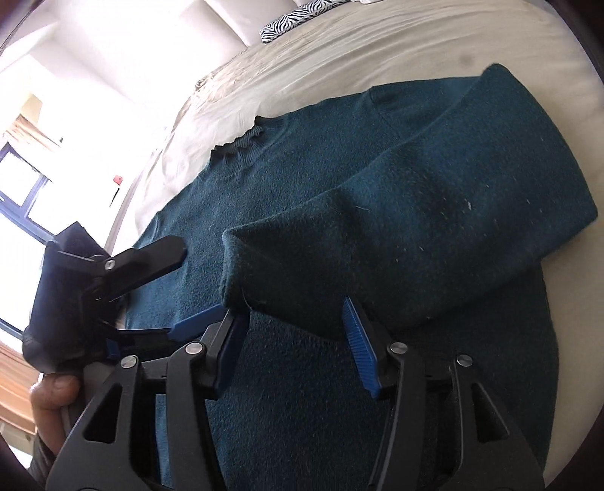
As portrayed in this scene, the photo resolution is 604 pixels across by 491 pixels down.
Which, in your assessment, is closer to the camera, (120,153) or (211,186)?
(211,186)

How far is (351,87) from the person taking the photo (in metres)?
0.24

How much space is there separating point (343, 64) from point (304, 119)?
0.479ft

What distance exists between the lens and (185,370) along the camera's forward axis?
62 mm

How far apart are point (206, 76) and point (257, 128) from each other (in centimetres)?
162.9

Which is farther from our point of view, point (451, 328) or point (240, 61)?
point (240, 61)

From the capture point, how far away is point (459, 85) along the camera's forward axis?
0.15m

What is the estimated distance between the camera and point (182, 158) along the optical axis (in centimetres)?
49.3

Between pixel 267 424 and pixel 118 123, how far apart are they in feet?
7.82

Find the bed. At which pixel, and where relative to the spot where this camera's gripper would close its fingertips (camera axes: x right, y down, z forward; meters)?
(339, 49), offset (0.081, -0.402, 0.202)

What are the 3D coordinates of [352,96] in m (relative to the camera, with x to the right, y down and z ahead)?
(0.064, -0.168, 0.229)

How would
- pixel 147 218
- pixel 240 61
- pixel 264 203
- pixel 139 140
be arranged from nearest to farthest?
1. pixel 264 203
2. pixel 147 218
3. pixel 240 61
4. pixel 139 140

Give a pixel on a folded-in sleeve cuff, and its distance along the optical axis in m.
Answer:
(241,272), 0.112 m

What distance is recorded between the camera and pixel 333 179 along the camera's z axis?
0.18 metres

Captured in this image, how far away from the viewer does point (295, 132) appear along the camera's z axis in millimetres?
250

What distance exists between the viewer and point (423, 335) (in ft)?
0.34

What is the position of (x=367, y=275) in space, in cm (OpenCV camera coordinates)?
(4.0, 1.9, 12.8)

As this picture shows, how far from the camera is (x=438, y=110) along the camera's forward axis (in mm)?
154

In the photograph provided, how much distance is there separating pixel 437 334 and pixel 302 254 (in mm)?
89
